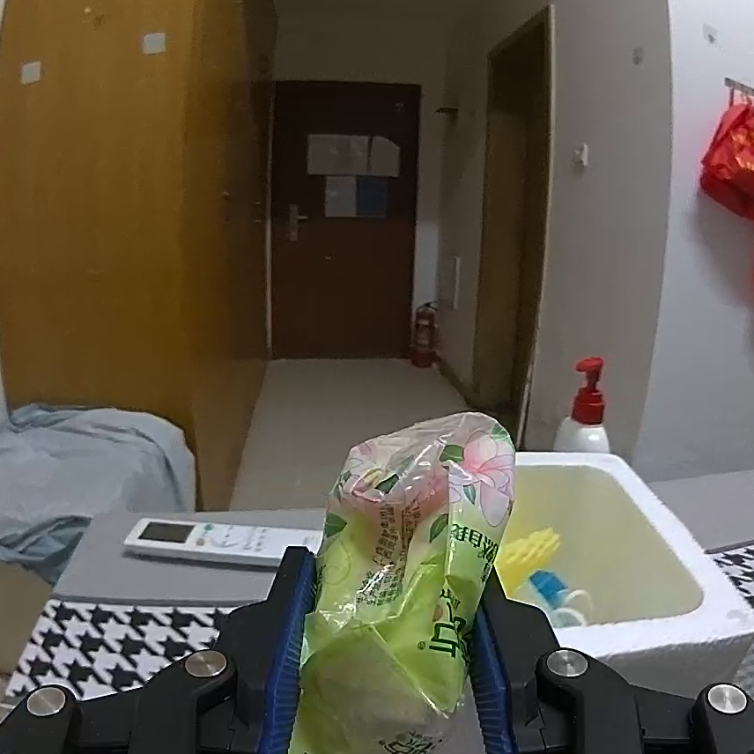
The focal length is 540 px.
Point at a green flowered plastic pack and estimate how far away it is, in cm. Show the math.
Pixel: (407, 583)
Edges: (317, 584), (474, 615)
Apparent size = sqrt((474 - 317)**2 + (615 - 584)**2) = 160 px
Real size ~ 3.0 cm
Distance = focal length * real size / apparent size = 540 * 3.0 / 160 = 10.1 cm
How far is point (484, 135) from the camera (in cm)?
264.1
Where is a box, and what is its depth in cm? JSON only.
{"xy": [671, 583], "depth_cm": 22.1}
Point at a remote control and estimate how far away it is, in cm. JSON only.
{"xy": [213, 541], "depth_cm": 47.4}
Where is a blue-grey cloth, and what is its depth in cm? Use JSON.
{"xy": [55, 486], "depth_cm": 101.7}
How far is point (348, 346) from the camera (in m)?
3.970
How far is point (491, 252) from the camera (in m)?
2.756
